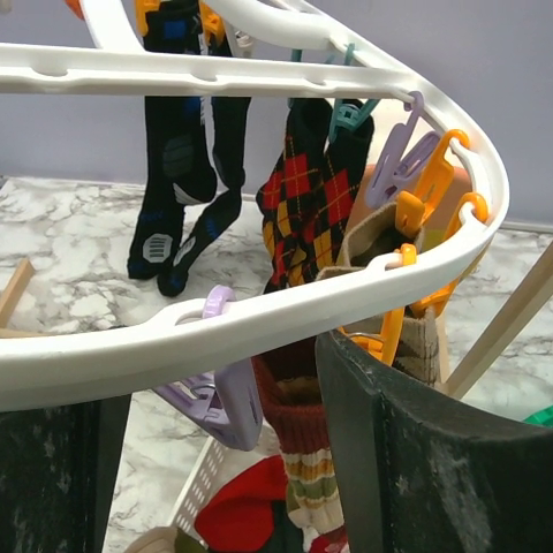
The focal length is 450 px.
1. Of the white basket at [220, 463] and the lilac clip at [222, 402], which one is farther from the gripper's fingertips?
the white basket
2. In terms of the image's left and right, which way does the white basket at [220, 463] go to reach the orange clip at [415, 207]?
right
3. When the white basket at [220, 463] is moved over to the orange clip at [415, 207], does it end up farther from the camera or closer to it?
closer
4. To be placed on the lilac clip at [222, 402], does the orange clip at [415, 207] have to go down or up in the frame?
down
